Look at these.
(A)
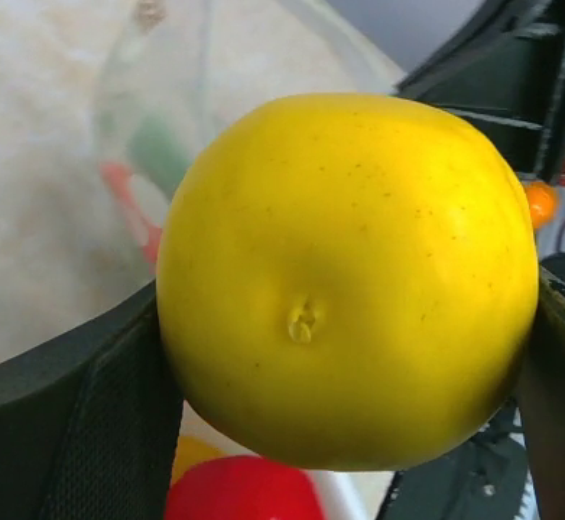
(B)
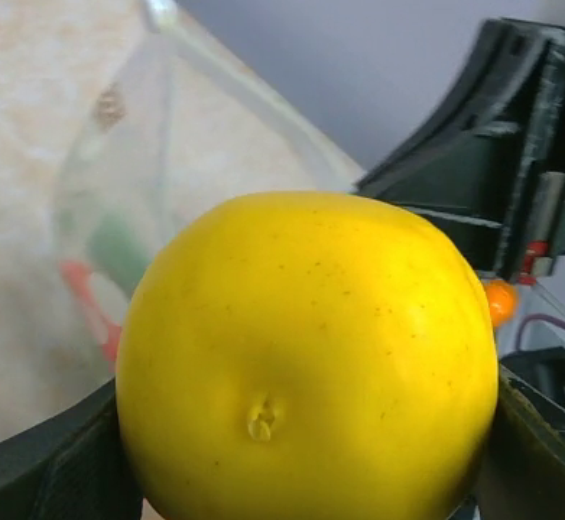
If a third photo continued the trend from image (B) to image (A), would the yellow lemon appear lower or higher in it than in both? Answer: higher
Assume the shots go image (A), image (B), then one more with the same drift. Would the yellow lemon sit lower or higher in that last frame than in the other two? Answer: lower
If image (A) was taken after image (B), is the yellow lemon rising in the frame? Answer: yes
